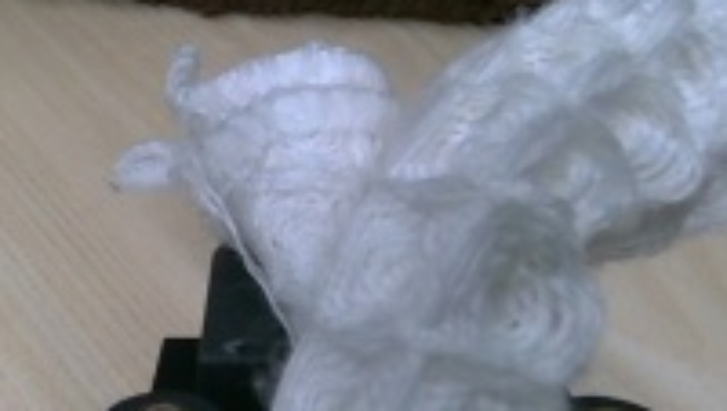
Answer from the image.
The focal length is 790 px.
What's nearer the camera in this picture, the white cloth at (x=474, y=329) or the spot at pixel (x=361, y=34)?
The white cloth at (x=474, y=329).
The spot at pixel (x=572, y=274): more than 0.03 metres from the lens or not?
Yes.
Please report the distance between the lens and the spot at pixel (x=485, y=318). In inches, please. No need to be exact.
Roughly 3 inches.
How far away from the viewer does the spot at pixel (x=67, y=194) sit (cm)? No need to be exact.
Roughly 17 centimetres.
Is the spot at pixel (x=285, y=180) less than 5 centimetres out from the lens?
No.
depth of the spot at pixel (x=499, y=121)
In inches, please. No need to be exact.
Roughly 3 inches.
